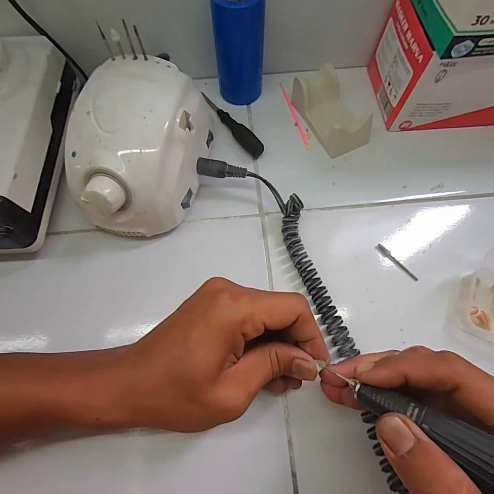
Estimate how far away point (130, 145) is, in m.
0.216
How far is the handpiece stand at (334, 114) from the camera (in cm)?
30.6
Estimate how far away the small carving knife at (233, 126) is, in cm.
31.6
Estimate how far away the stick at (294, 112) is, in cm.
32.6
